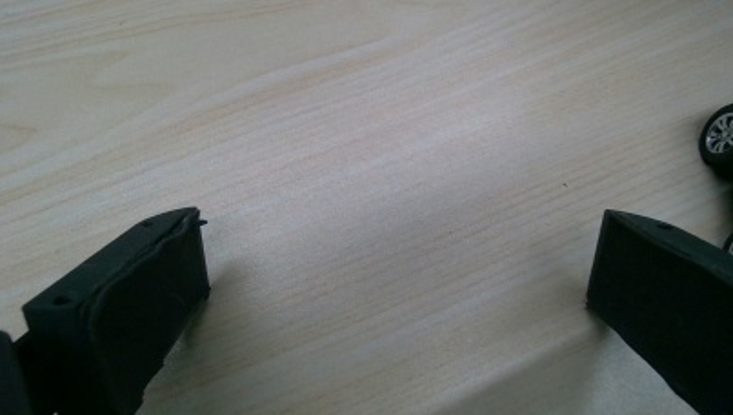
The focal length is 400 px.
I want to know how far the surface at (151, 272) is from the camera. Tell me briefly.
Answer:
The surface at (151, 272) sits about 0.068 m away.
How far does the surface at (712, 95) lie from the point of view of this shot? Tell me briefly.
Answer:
About 0.126 m from the camera.
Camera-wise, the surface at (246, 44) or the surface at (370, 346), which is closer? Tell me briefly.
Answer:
That would be the surface at (370, 346).
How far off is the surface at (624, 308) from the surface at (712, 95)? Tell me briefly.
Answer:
Looks like 0.099 m.
